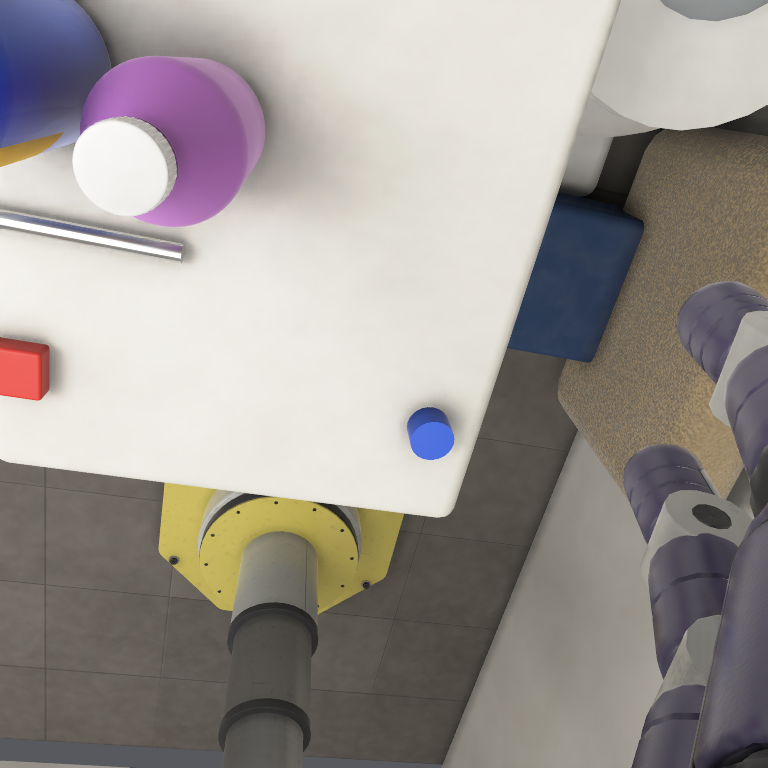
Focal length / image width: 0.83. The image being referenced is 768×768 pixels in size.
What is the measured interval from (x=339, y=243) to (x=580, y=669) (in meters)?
1.223

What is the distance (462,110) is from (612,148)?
95.0 centimetres

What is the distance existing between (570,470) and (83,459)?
1.239 metres

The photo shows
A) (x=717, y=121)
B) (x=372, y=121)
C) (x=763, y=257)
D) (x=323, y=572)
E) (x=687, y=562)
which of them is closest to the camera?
(x=687, y=562)

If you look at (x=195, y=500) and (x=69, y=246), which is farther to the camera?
(x=195, y=500)

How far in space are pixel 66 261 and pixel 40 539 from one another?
1327mm

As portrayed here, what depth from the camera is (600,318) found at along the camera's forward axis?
3.923 ft

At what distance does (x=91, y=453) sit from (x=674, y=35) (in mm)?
740

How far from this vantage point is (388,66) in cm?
42.0

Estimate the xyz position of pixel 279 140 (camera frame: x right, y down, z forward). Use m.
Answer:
(-0.070, -0.164, 0.434)

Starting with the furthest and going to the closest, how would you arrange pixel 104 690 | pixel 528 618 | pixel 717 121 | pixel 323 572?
1. pixel 104 690
2. pixel 528 618
3. pixel 323 572
4. pixel 717 121

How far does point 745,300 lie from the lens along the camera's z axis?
177mm

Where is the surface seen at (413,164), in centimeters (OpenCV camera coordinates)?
(2.1, -15.3, 44.8)

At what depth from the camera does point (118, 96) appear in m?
0.279

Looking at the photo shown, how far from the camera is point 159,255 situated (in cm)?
44.8

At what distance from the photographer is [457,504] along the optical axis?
5.279 ft

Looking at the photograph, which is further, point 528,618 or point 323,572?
point 528,618

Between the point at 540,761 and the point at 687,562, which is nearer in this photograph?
the point at 687,562

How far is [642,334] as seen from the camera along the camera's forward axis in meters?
1.081

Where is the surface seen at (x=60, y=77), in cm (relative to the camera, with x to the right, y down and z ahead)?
(-16.2, -15.4, 32.3)

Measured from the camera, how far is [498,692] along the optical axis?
1742mm

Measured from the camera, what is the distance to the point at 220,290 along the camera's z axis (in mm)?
476

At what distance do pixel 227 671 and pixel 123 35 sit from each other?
5.752 ft
